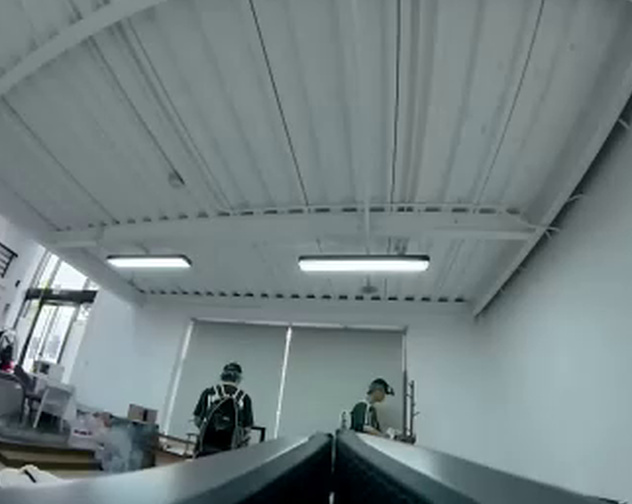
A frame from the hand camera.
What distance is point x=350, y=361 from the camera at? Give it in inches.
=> Around 162.6 inches.
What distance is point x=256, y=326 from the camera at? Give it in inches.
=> Around 186.2 inches.
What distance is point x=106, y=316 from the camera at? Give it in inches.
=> Around 203.2 inches.
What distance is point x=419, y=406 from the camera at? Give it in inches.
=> Around 134.9 inches.
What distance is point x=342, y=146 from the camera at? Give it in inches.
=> Around 83.2 inches.
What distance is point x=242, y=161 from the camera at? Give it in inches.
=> Around 92.1 inches.
